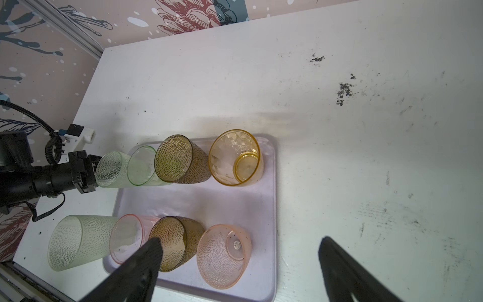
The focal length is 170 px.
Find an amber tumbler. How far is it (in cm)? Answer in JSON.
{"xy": [178, 232], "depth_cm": 27.2}
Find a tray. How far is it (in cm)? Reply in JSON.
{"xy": [210, 202], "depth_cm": 34.2}
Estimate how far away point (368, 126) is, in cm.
29.5
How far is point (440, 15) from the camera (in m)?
0.310
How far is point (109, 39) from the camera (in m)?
0.637
